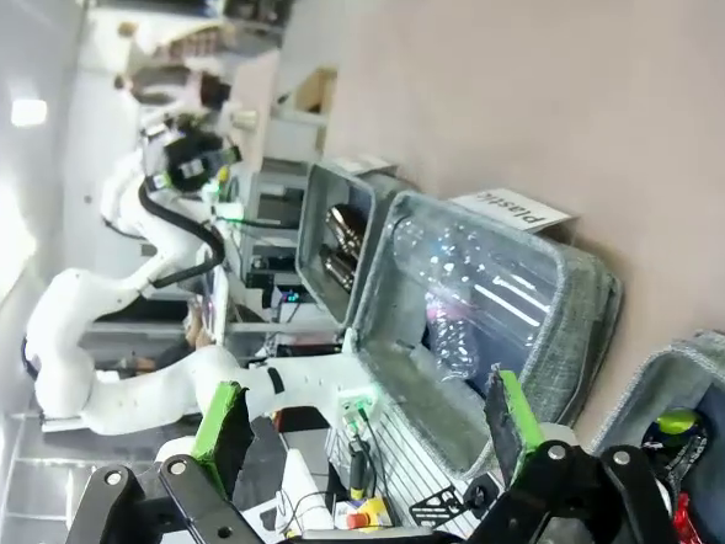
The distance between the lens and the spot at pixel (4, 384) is 262.7 cm.
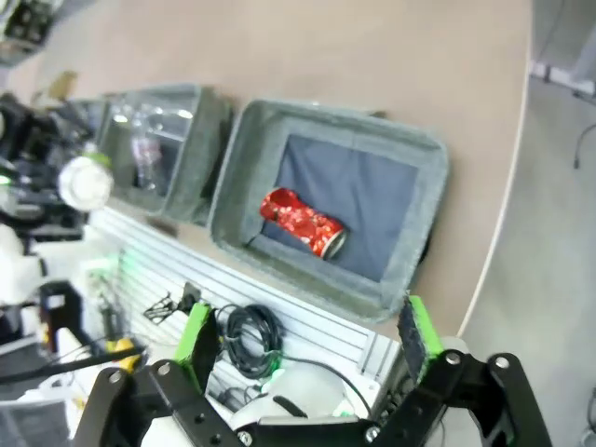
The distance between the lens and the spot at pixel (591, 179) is 95.6 cm.
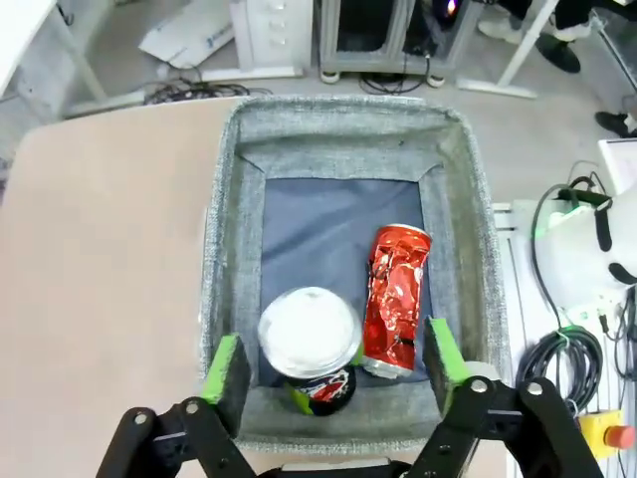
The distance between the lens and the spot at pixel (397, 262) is 29.4 cm.
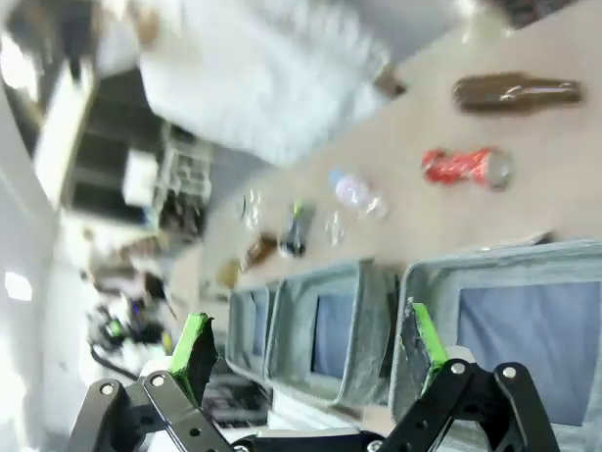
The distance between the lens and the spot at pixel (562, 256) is 31.1 cm.
